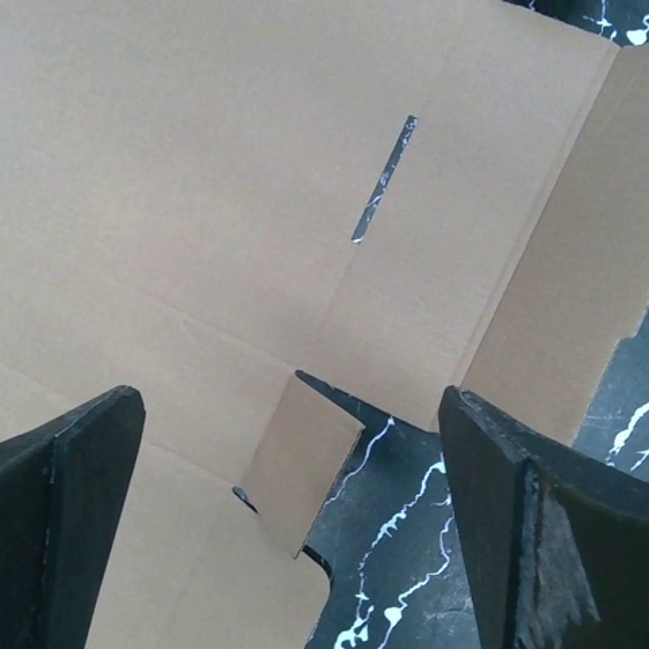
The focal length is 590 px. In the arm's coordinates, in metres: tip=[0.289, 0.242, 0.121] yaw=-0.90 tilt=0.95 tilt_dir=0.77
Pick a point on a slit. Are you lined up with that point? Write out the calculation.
Slit: pixel (410, 122)
Going straight down, the gripper lands at: (332, 387)
Offset right in the image: about 0.035 m
Offset up in the image: about 0.114 m
Image right, in the arm's axes = (cos(yaw), sin(yaw)) = (cos(-0.90), sin(-0.90)) = (0.622, -0.783)
Image up, in the arm's axes = (-sin(yaw), cos(yaw)) = (0.783, 0.622)
Move = offset right * image right + offset up * image up = 0.035 * (0.622, -0.783) + 0.114 * (0.783, 0.622) = (0.111, 0.044) m
New position = tip + move = (0.289, 0.242) + (0.111, 0.044) = (0.400, 0.286) m
Length of the move = sqrt(0.111^2 + 0.044^2) = 0.119 m
Lined up (within 0.02 m)? 0.119 >= 0.02, so no
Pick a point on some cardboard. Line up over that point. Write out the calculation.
Cardboard: pixel (83, 199)
Going straight down, the gripper lands at: (332, 387)
Offset right in the image: about -0.113 m
Offset up in the image: about 0.087 m
Image right, in the arm's axes = (cos(yaw), sin(yaw)) = (cos(-0.90), sin(-0.90)) = (0.622, -0.783)
Image up, in the arm's axes = (-sin(yaw), cos(yaw)) = (0.783, 0.622)
Move = offset right * image right + offset up * image up = -0.113 * (0.622, -0.783) + 0.087 * (0.783, 0.622) = (-0.002, 0.143) m
New position = tip + move = (0.289, 0.242) + (-0.002, 0.143) = (0.287, 0.385) m
Length of the move = sqrt((-0.002)^2 + 0.143^2) = 0.143 m
Lined up to begin with (within 0.02 m)? 0.143 >= 0.02, so no
